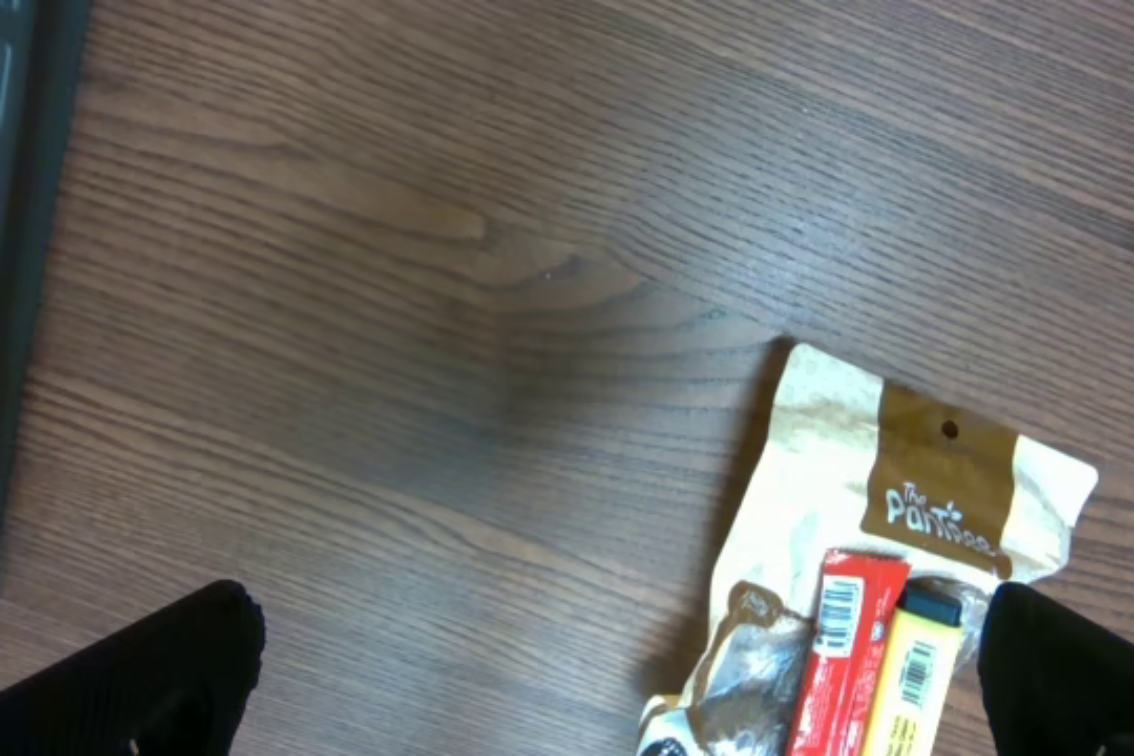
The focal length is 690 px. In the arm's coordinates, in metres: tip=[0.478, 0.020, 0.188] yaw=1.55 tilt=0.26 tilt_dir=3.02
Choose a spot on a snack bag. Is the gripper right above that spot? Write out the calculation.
Snack bag: pixel (895, 475)
Spot straight below the gripper: (591, 371)
Offset right in the picture ≈ 0.117 m
Offset up in the picture ≈ -0.034 m
Picture right, in the arm's axes = (cos(yaw), sin(yaw)) = (cos(1.55), sin(1.55)) = (0.021, 1.000)
Picture up, in the arm's axes = (-sin(yaw), cos(yaw)) = (-1.000, 0.021)
Move = offset right × picture right + offset up × picture up = 0.117 × (0.021, 1.000) + (-0.034) × (-1.000, 0.021) = (0.036, 0.116) m
Target = tip + move = (0.478, 0.020) + (0.036, 0.116) = (0.514, 0.136) m
Length of the move = √(0.036² + 0.116²) = 0.121 m
Lined up (within 0.02 m)? 0.121 ≥ 0.02, so no
